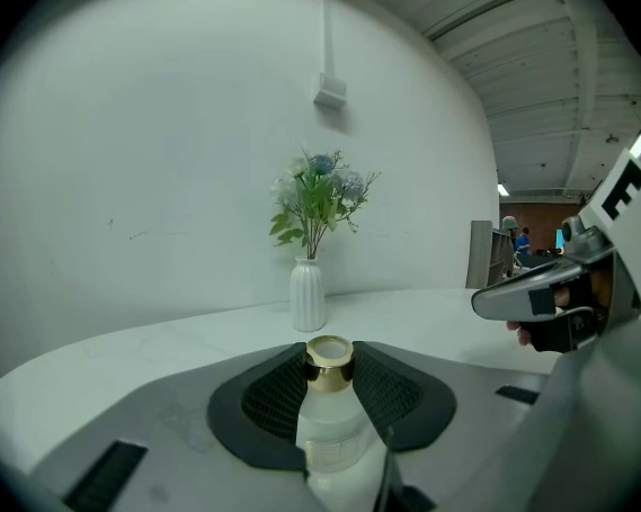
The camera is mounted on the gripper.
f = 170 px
Out of the point at x=367, y=243 and the point at x=247, y=171, the one further from the camera is the point at x=367, y=243.
Between the point at x=446, y=144 and the point at x=418, y=391, the more distant from the lens is the point at x=446, y=144.
The distance from the camera to the point at x=357, y=168 is 43.8 cm.
In camera coordinates, the point at x=285, y=299 has a depth of 39.3 cm.
Looking through the camera, the point at x=202, y=279 is about 31.2 cm away.
A straight line from the point at x=367, y=243 to the point at x=418, y=391 would be 45.1 cm long.
